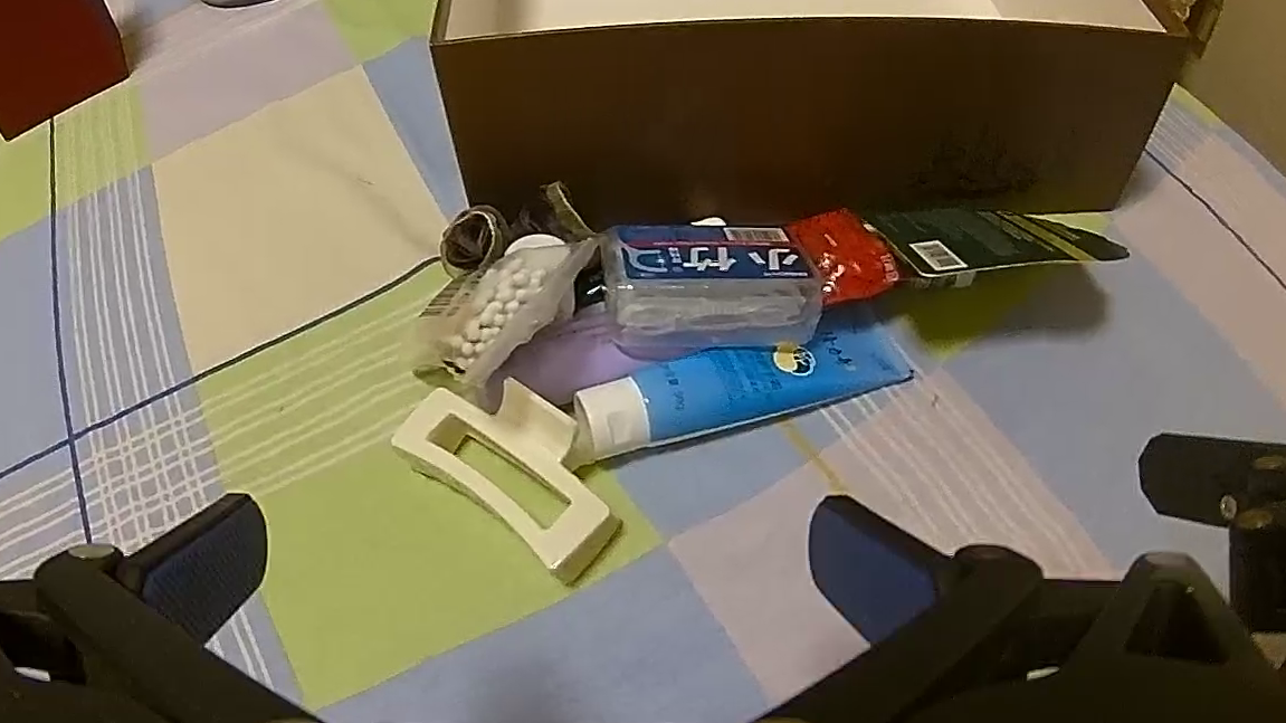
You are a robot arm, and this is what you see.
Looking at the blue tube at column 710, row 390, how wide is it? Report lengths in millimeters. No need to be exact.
The physical width of the blue tube at column 710, row 390 comes out to 30 mm.
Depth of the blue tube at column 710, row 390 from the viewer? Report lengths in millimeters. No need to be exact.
In this image, the depth of the blue tube at column 710, row 390 is roughly 315 mm.
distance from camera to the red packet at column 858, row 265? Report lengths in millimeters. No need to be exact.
The range from the camera to the red packet at column 858, row 265 is 332 mm.
